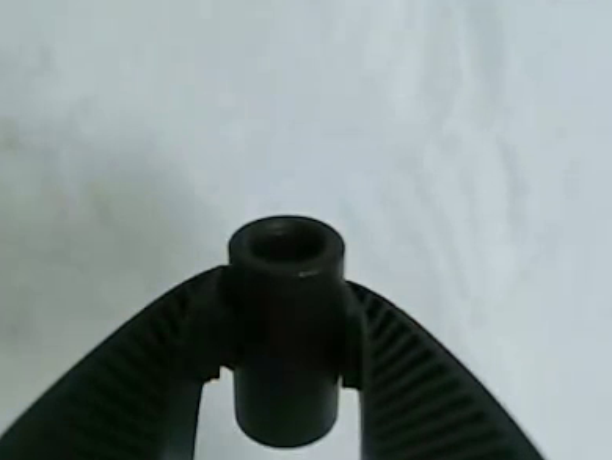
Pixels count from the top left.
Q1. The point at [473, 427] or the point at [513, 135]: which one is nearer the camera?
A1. point at [473, 427]

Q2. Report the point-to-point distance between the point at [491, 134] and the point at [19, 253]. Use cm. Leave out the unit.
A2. 12.6

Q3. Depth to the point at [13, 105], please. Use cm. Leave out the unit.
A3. 18.4

